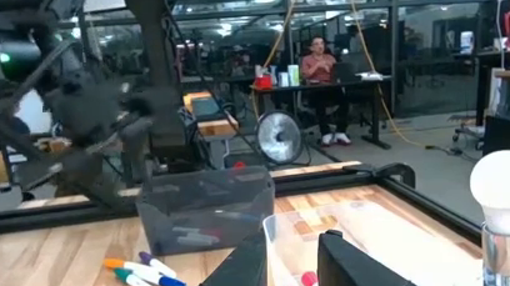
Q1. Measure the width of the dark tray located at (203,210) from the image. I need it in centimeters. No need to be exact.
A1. Around 11 centimeters

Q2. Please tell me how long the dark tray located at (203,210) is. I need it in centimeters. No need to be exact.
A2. Around 18 centimeters

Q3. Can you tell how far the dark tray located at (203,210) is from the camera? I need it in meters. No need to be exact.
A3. Around 0.55 meters

